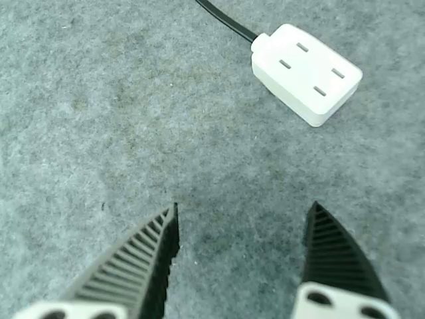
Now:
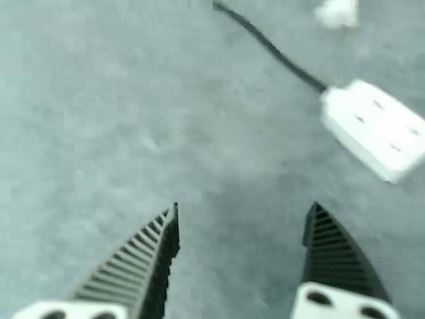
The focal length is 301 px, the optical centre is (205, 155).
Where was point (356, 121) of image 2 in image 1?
[283, 67]
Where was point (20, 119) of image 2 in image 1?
out of view
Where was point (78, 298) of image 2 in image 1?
on the gripper
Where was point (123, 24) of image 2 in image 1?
out of view
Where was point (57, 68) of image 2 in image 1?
out of view
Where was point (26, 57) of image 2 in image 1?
out of view
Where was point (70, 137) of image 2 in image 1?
out of view
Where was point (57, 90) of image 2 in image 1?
out of view
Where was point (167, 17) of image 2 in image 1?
out of view
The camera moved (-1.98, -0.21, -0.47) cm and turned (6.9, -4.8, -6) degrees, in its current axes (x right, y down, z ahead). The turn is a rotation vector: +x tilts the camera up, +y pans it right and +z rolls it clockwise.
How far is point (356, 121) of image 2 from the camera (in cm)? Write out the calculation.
Match in image 1: (283, 67)
Lens distortion: small
With the camera's turn undone = (283, 67) rotated by (-6.9, 4.8, 6) degrees = (315, 113)
Disparity in x = 315 - 356 = -41 px
Pixels from centre = 315 - 205 = 110 px
Depth = (focal length * move right - pixels from centre * move ahead) / disparity = (301 * (-1.98) - 110 * (-0.47)) / (-41) = (-595.98 - (-51.7)) / (-41) = -544.28 / (-41) = 13.3 cm
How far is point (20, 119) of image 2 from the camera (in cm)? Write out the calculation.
Match in image 1: out of view, so can't triangulate
Estimated depth ≈ 19.2 cm
